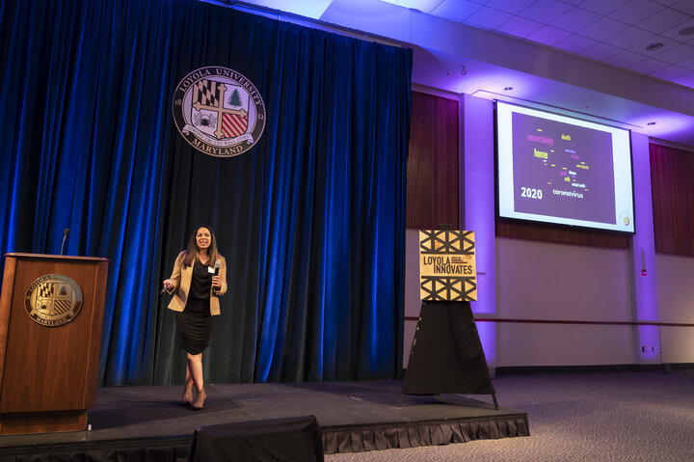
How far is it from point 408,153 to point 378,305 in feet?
6.27

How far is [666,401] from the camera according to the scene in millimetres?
4930

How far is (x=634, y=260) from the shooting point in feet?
26.0

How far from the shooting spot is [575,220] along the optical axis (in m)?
7.46

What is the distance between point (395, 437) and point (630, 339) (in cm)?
631

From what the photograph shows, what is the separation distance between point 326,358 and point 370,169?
2108 mm

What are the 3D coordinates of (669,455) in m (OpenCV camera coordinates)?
(1.91, 1.33, 2.98)

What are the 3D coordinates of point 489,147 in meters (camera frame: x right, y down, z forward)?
(1.97, -1.16, 6.96)

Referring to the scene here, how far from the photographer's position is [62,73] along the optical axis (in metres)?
4.46

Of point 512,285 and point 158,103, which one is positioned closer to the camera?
point 158,103

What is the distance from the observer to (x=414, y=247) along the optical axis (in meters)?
6.49

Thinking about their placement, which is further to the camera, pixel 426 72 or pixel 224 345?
pixel 426 72

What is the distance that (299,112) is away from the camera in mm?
5383

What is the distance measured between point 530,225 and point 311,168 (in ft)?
11.7

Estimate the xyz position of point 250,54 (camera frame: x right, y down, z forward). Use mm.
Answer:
(-1010, -1839, 5234)

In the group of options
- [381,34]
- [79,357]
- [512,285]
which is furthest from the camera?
[512,285]

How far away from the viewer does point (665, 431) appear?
3598 mm

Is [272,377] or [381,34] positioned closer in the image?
[272,377]

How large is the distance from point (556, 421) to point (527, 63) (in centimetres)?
466

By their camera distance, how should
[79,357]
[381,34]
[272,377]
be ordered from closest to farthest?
[79,357] < [272,377] < [381,34]

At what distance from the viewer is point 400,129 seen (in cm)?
591

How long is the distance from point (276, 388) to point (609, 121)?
22.3 ft

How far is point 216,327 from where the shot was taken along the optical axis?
4766 millimetres
